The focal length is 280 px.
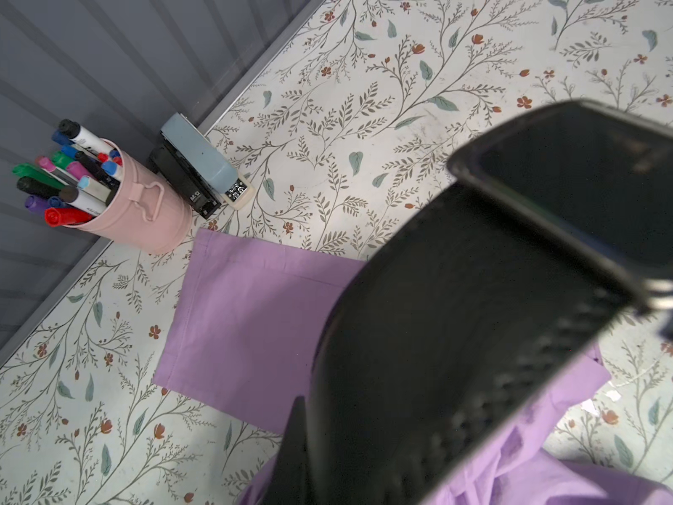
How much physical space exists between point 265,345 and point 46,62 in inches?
13.86

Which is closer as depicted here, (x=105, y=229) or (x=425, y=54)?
(x=105, y=229)

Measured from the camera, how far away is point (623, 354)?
28.7 centimetres

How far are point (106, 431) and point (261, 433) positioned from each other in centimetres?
20.0

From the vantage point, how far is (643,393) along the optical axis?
278mm

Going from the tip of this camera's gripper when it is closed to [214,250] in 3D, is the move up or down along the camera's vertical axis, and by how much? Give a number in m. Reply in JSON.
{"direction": "up", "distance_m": 0.053}

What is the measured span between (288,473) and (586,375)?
0.302m

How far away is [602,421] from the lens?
0.277 metres

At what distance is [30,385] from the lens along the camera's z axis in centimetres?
35.0

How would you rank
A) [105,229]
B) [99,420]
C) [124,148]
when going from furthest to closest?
[124,148] > [99,420] > [105,229]

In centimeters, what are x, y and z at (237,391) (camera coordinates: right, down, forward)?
(-11.5, 14.9, 31.6)

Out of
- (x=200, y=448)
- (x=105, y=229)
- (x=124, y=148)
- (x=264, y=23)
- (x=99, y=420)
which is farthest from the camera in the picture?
(x=264, y=23)

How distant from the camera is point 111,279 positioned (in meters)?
0.370

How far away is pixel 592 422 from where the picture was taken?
277 mm

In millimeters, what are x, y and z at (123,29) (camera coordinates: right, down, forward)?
(-235, -229, 294)

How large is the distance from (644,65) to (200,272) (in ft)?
1.880

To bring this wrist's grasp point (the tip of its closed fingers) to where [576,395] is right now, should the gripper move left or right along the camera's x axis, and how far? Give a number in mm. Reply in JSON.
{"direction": "right", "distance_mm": 208}

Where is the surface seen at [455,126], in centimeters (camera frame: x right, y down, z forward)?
(14.5, -14.5, 36.2)

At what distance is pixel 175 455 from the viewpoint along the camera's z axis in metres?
0.310

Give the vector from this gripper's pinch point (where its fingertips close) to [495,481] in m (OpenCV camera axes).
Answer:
(0.140, 0.131, 0.155)

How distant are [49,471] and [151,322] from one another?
7.99 inches

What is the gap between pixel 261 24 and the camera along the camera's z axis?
0.421 meters

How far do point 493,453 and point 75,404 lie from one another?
0.472m

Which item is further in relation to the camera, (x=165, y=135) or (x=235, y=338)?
(x=165, y=135)

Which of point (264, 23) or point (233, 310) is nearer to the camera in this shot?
point (233, 310)

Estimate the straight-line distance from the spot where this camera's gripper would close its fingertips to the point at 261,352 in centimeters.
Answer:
24.8

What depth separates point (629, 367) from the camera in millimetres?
284
